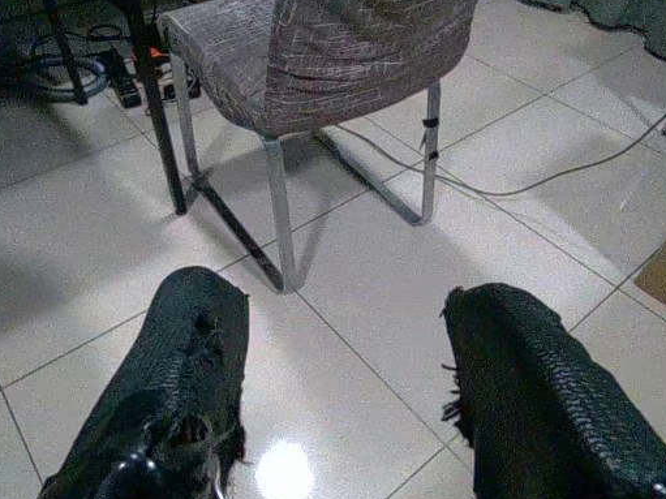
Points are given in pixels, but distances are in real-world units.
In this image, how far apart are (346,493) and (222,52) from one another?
72.4cm

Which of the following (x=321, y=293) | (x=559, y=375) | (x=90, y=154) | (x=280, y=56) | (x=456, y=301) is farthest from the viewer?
(x=90, y=154)

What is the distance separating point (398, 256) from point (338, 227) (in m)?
0.147

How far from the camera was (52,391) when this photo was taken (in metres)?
0.883

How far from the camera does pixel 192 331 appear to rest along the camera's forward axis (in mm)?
72

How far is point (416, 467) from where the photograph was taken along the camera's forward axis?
0.838m

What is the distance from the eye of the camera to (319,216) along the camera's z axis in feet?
3.865

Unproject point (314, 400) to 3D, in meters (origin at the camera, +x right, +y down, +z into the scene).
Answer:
(-0.032, 0.258, 0.897)

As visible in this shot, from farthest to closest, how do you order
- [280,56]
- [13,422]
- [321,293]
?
[321,293]
[13,422]
[280,56]

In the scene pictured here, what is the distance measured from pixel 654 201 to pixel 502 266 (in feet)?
1.443

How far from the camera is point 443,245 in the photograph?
113.5cm

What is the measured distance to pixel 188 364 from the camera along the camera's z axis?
0.222 ft

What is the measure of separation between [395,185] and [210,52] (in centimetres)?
55.2

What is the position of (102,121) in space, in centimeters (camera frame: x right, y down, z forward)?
(-61.6, -34.0, 137.8)

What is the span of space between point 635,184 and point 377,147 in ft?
2.014

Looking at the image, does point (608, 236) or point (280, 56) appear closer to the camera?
point (280, 56)

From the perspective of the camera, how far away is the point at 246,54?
853 mm

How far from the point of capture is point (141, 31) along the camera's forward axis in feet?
2.840

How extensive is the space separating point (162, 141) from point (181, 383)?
1.030 meters

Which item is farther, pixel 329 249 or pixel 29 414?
pixel 329 249

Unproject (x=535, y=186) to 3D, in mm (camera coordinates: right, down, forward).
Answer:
(473, -146, 1262)

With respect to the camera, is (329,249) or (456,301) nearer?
(456,301)

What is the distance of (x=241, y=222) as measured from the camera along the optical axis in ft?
3.810
